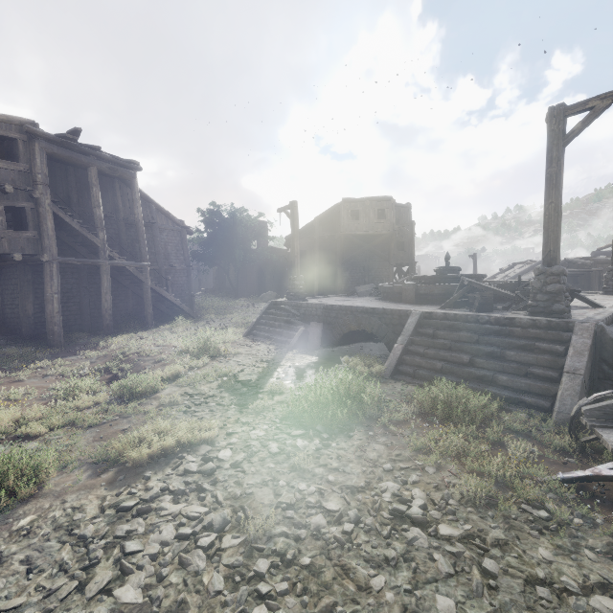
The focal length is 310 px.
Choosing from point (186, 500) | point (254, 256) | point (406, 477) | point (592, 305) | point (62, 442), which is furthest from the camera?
point (254, 256)

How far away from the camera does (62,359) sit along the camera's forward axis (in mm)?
12234

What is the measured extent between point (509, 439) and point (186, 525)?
4733mm

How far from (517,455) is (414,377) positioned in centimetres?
348

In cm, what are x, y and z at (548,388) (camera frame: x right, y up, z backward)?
(456, -155, -579)

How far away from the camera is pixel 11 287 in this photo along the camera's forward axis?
49.9 feet

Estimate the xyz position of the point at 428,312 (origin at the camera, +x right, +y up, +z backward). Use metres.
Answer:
(3.46, -0.18, -8.68)

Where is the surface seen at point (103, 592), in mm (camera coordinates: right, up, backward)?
(-1749, -2469, -2646)

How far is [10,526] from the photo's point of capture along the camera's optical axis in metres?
3.41

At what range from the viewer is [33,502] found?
378cm

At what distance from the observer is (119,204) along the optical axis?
1870 cm

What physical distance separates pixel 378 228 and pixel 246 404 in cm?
2395

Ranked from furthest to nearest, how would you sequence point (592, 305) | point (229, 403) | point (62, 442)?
1. point (592, 305)
2. point (229, 403)
3. point (62, 442)

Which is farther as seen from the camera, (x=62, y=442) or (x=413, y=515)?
(x=62, y=442)

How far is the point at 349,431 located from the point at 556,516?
2785 millimetres

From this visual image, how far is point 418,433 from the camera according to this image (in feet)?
16.9

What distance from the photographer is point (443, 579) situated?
8.76ft

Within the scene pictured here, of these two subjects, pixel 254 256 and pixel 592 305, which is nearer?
pixel 592 305

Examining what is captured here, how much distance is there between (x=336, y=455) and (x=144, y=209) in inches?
835

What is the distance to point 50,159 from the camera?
1559 cm

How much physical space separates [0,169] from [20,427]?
1265 cm

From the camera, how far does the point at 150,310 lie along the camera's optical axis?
1809 centimetres

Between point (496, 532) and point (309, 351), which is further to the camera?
point (309, 351)
